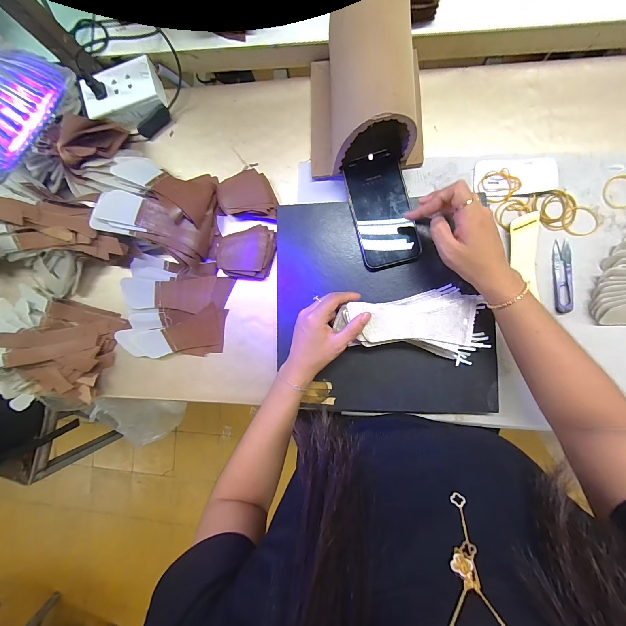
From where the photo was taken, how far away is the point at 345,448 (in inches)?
9.55

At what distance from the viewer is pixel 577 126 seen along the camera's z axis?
15.85 inches

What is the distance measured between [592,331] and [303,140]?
19.84 inches

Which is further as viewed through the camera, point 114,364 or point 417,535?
point 114,364

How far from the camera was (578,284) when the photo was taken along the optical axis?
39.3 centimetres

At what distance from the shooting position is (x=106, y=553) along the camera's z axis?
1328 mm

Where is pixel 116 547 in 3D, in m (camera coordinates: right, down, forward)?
(-0.921, 1.095, 1.320)

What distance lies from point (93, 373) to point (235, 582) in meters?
0.42

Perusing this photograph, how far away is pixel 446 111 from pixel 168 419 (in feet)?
2.87

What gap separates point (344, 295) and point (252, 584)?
0.927ft

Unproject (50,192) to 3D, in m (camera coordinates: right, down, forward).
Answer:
(-0.434, -0.199, 0.466)

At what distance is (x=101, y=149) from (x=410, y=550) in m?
0.62

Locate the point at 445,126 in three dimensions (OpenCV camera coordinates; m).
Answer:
(0.198, -0.279, 0.423)

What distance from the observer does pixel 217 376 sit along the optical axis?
466mm

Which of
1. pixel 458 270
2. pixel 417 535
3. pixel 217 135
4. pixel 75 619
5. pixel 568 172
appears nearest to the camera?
pixel 417 535

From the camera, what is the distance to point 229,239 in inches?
17.27

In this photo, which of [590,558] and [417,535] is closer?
[590,558]

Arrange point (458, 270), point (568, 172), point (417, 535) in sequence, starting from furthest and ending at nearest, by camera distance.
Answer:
point (568, 172) → point (458, 270) → point (417, 535)

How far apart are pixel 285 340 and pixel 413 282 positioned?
204 millimetres

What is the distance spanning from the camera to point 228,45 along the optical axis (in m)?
0.44

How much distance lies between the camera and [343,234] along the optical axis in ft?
1.39

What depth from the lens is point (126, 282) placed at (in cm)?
45.4
